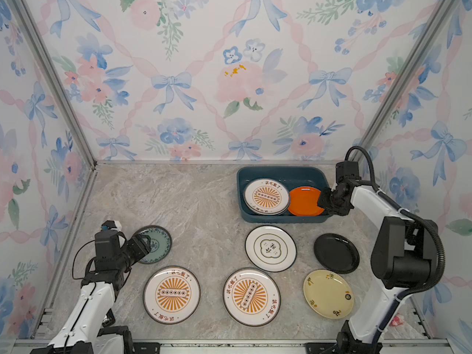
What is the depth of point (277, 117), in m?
1.099
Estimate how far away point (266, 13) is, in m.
0.824
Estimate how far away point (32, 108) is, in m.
0.861
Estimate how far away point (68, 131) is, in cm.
108.6
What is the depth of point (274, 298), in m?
0.848
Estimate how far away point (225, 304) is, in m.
0.831
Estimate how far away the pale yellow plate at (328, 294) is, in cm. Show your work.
Opposite edges: (304, 294), (352, 294)
True size ≈ 15.1 cm
Apparent size = 352 - 304 = 48 px
Focal length ≈ 270 px
Depth = focal length × true size / apparent size = 270 × 15.1 / 48 = 84.9 cm
